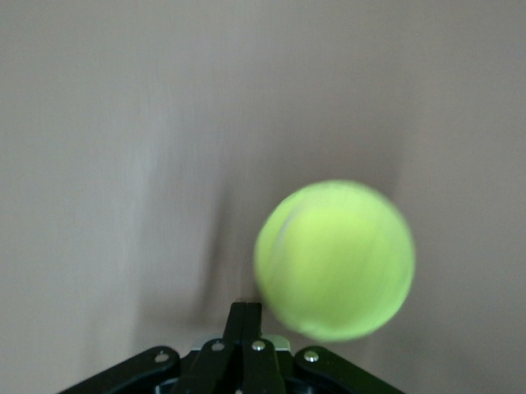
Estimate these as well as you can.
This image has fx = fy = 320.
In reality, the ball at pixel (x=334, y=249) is 7.9 cm wide.
